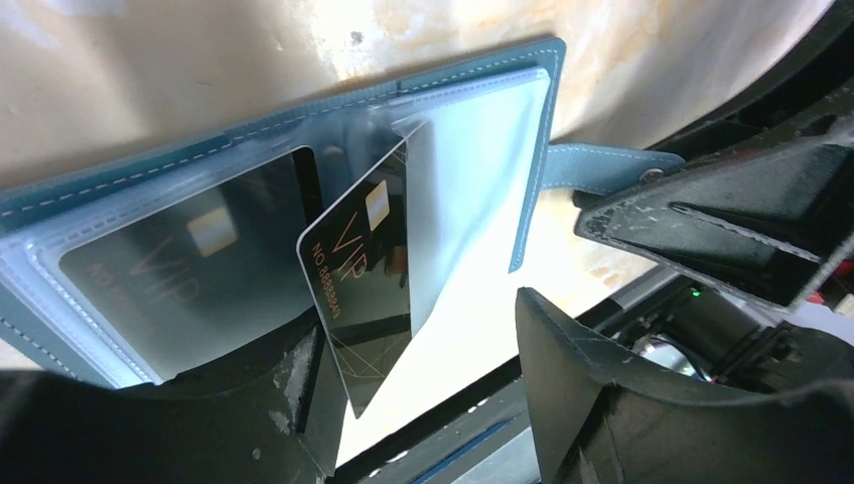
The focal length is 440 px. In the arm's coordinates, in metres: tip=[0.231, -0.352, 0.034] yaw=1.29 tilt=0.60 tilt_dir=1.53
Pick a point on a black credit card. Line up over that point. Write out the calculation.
Black credit card: pixel (350, 246)
Going straight down, the gripper lands at: (415, 277)
Error right in the picture ≈ -0.030 m
Error up in the picture ≈ 0.045 m
Picture right, in the arm's axes = (cos(yaw), sin(yaw)) = (cos(1.29), sin(1.29)) = (0.277, 0.961)
Picture up, in the arm's axes = (-sin(yaw), cos(yaw)) = (-0.961, 0.277)
Move = error right * picture right + error up * picture up = -0.030 * (0.277, 0.961) + 0.045 * (-0.961, 0.277) = (-0.052, -0.016) m
Goal = tip + move = (0.231, -0.352) + (-0.052, -0.016) = (0.179, -0.368) m
Length of the move = sqrt((-0.052)^2 + (-0.016)^2) = 0.054 m
Lined up already (within 0.02 m)? 0.054 >= 0.02, so no
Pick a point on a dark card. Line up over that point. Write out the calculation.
Dark card: pixel (190, 279)
Going straight down, the gripper lands at: (415, 277)
Error right in the picture ≈ -0.064 m
Error up in the picture ≈ 0.038 m
Picture right, in the arm's axes = (cos(yaw), sin(yaw)) = (cos(1.29), sin(1.29)) = (0.277, 0.961)
Picture up, in the arm's axes = (-sin(yaw), cos(yaw)) = (-0.961, 0.277)
Move = error right * picture right + error up * picture up = -0.064 * (0.277, 0.961) + 0.038 * (-0.961, 0.277) = (-0.054, -0.051) m
Goal = tip + move = (0.231, -0.352) + (-0.054, -0.051) = (0.177, -0.403) m
Length of the move = sqrt((-0.054)^2 + (-0.051)^2) = 0.074 m
Lined up already (within 0.02 m)? 0.074 >= 0.02, so no
